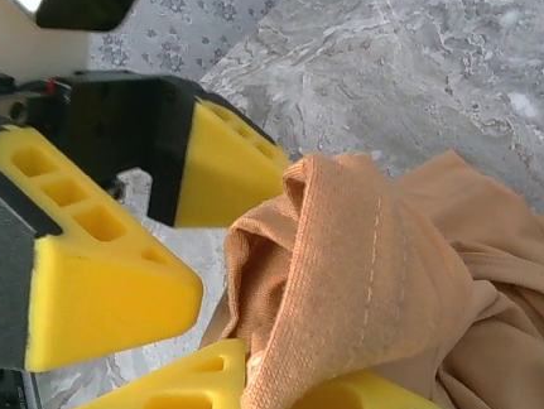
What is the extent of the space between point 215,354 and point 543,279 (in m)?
0.189

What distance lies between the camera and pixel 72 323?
104 millimetres

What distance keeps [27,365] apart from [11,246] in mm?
28

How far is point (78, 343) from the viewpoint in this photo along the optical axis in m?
0.106

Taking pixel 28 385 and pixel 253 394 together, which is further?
pixel 28 385

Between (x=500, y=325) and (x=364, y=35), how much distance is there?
39.2cm

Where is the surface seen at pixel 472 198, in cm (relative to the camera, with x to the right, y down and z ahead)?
(11.4, -0.4, 28.7)

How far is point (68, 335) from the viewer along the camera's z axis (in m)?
0.105

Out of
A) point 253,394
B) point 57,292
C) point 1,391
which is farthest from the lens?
point 1,391

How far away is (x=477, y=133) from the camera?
373 mm

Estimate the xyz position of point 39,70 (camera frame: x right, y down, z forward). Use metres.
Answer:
(-0.079, -0.045, 0.159)

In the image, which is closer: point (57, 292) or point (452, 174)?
point (57, 292)

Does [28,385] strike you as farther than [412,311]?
Yes

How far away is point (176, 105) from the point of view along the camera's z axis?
202 mm

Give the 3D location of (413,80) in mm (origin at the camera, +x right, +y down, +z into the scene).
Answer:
(127, -113, 446)

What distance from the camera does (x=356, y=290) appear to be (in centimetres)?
7.4

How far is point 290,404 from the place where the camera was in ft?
0.217

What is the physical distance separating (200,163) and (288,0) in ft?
1.848

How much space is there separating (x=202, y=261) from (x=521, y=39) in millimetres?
330

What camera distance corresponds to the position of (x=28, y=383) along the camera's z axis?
470mm

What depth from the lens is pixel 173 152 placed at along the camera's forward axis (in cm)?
20.8

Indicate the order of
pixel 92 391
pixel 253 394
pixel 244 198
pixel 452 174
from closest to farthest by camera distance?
pixel 253 394 < pixel 244 198 < pixel 452 174 < pixel 92 391

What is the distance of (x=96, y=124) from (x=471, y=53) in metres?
0.361
